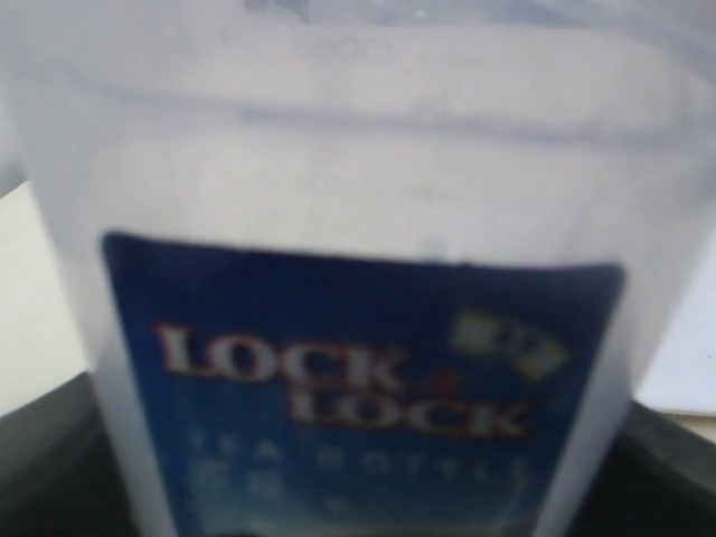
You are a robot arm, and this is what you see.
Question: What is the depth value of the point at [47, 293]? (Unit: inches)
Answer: Close to 13.7 inches.

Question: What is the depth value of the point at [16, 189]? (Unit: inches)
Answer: Close to 18.5 inches.

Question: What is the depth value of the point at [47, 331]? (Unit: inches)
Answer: Close to 12.6 inches.

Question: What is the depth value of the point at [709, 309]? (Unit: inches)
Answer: Close to 11.0 inches.

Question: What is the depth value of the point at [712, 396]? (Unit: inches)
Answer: Close to 9.6 inches.

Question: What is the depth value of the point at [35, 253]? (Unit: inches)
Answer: Close to 15.2 inches.

